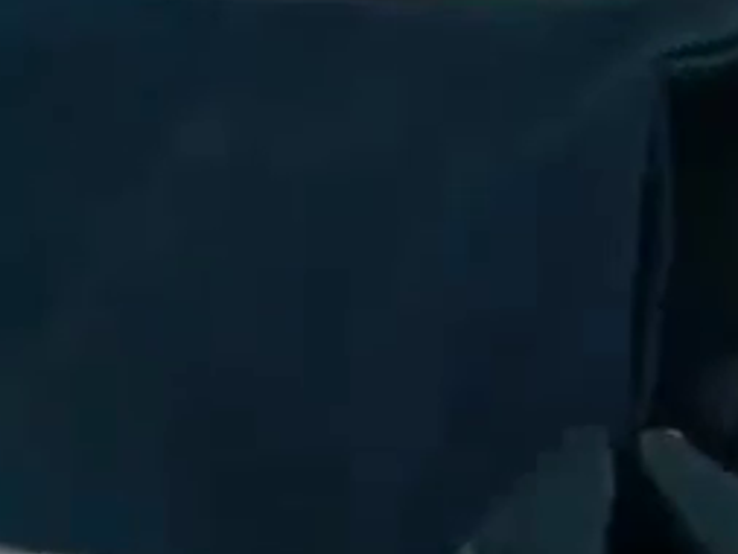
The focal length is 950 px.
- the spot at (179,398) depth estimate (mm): 169
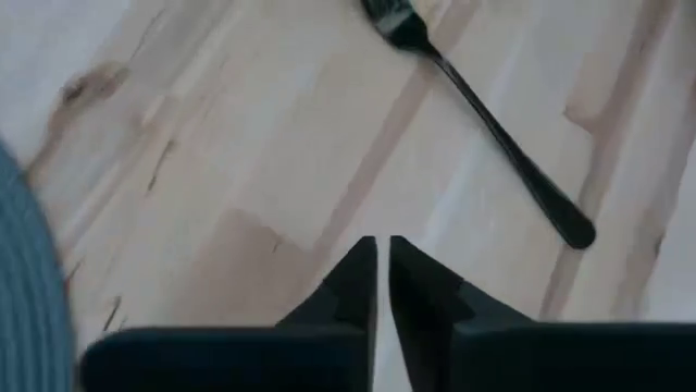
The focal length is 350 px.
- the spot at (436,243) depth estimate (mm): 180
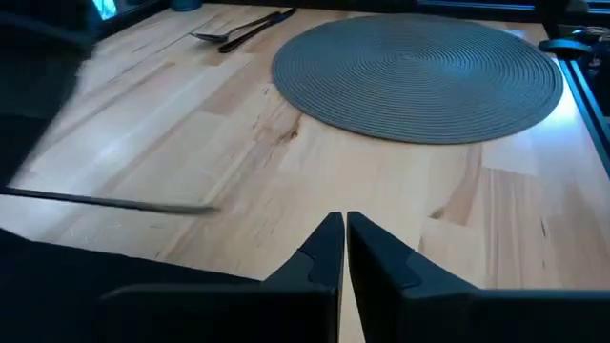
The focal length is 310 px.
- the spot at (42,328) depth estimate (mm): 184
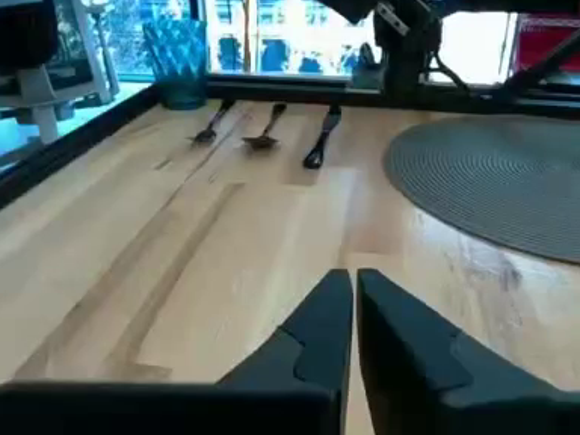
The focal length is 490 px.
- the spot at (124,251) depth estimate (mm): 370
